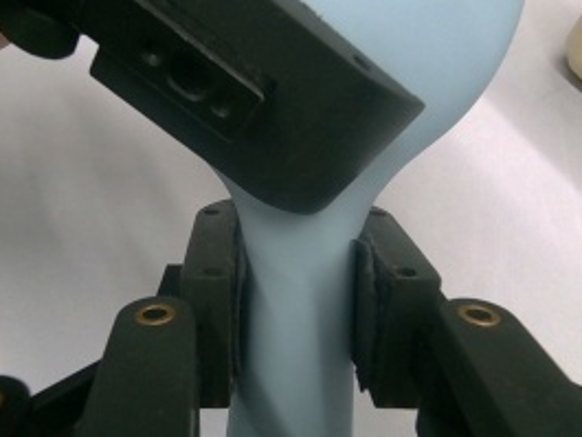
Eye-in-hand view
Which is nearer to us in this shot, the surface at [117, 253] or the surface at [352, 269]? surface at [352, 269]
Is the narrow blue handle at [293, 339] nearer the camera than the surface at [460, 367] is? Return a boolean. false
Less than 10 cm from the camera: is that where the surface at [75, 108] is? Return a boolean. false
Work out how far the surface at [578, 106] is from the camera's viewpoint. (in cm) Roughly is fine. 24
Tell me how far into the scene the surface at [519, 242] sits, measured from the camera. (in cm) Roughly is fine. 20
